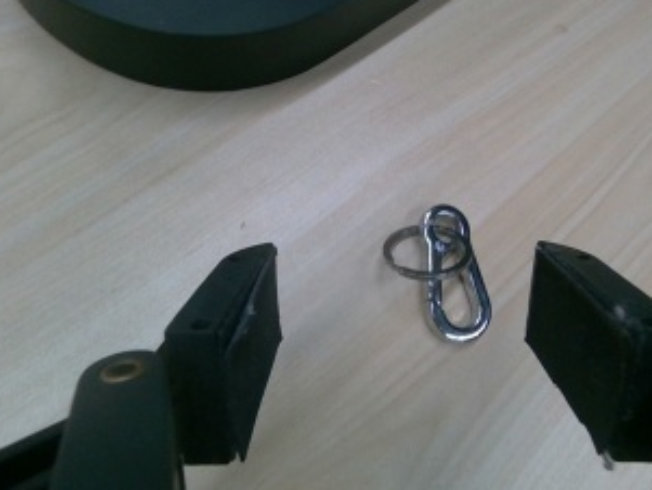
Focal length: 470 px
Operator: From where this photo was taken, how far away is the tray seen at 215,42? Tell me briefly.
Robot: Somewhere near 152 mm.
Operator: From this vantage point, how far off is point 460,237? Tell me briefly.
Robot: That's 166 mm.
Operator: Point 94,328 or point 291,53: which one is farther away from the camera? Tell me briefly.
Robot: I think point 291,53.
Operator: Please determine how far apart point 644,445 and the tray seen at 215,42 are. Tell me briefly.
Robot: ~152 mm
